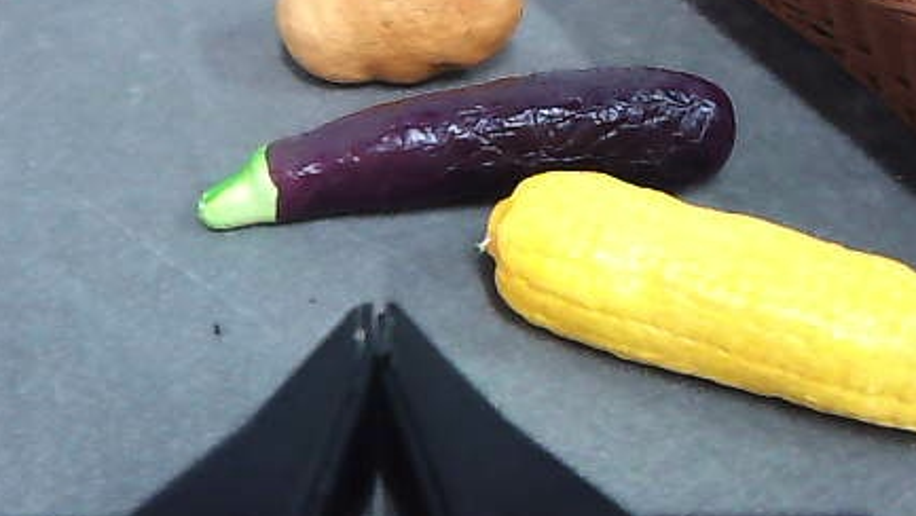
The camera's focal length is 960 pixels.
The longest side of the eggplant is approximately 15.5 centimeters.
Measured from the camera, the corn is 22.7 centimeters away.
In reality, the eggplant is 3.7 centimeters wide.
